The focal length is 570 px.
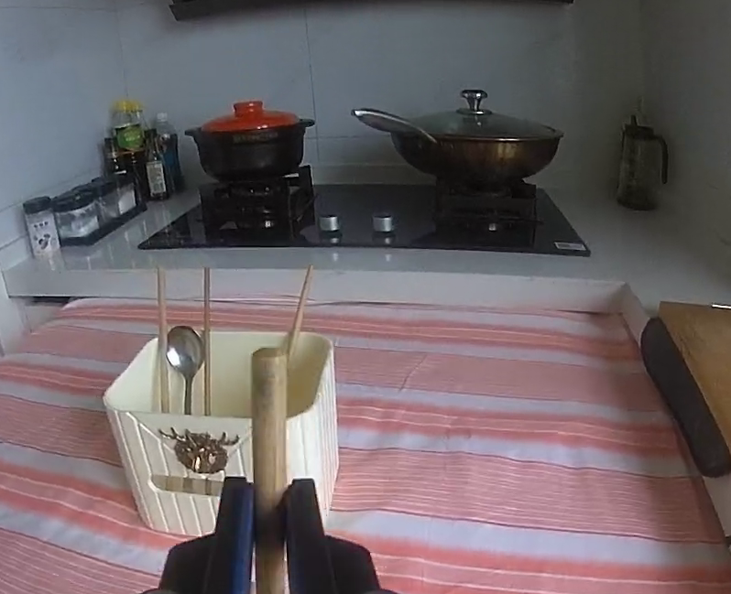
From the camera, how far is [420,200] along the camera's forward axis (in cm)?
112.7

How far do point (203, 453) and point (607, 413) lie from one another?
421 mm

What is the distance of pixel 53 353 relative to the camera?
69.4cm

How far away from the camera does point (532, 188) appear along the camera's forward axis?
3.157 feet

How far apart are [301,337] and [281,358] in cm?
34.5

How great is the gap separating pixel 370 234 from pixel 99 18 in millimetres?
883

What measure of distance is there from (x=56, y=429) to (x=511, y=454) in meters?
0.47

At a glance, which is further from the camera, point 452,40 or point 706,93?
point 452,40

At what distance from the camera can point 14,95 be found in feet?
2.88

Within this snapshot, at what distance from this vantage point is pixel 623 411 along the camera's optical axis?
561mm

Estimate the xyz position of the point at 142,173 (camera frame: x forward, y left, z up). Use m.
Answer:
(1.240, 0.518, 0.302)

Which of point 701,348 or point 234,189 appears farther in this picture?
point 234,189

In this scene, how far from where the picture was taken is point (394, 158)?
1306 mm

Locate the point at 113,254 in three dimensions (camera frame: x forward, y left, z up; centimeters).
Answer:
(91.7, 43.9, 8.0)

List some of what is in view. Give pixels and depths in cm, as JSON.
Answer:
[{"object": "spoon", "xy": [184, 357], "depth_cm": 46.7}]

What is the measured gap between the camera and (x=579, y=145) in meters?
1.22

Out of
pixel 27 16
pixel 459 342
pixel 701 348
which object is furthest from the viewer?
pixel 27 16

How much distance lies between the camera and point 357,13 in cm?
118.0
